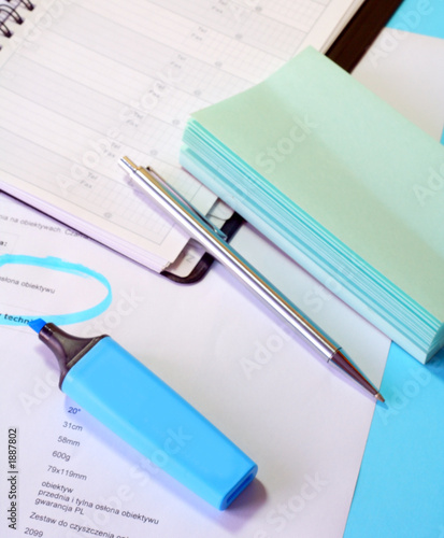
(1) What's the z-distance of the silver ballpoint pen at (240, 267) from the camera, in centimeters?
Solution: About 36 centimeters.
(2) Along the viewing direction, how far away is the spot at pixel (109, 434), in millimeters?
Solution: About 335 millimeters.
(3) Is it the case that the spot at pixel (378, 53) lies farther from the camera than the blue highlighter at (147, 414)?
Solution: Yes.
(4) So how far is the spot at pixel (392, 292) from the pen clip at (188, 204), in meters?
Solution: About 0.08 meters.
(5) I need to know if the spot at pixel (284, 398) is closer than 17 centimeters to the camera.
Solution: No.
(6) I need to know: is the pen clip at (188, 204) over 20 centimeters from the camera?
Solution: Yes.
